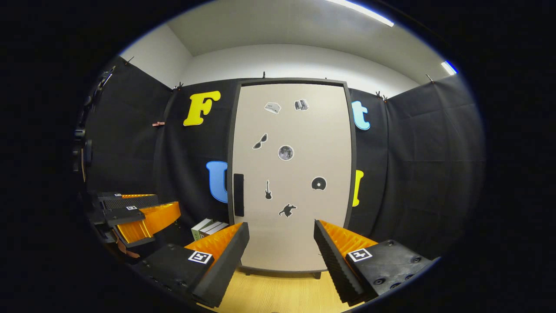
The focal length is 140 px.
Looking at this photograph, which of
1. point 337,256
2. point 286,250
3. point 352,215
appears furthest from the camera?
point 352,215

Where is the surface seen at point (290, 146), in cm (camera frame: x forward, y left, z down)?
(36.5, -3.1, -3.9)

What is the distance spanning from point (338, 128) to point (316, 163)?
126 mm

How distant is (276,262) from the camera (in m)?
0.337

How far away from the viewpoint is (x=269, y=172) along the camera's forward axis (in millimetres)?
368

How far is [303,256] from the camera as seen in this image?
33.1 cm

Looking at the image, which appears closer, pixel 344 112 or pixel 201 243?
pixel 201 243

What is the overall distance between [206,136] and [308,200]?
2.336 feet

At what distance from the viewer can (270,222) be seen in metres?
0.353

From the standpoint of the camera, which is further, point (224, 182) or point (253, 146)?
point (224, 182)

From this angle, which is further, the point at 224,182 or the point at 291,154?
the point at 224,182

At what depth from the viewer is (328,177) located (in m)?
0.345

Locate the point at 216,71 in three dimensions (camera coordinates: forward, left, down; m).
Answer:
(0.843, 0.507, -0.820)

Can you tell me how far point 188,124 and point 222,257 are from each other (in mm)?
946

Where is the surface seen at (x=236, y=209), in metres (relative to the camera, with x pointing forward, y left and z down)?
(0.356, 0.117, 0.156)

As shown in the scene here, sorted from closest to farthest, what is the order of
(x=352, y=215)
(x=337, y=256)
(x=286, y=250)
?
(x=337, y=256) < (x=286, y=250) < (x=352, y=215)

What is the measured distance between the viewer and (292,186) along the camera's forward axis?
357 millimetres

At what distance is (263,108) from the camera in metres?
0.383

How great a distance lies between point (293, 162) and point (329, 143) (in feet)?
0.360

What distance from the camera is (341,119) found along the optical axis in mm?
348

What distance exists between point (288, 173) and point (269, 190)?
7.2 centimetres

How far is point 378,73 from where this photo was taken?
0.763m

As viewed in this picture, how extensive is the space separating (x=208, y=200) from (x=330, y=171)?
28.12 inches
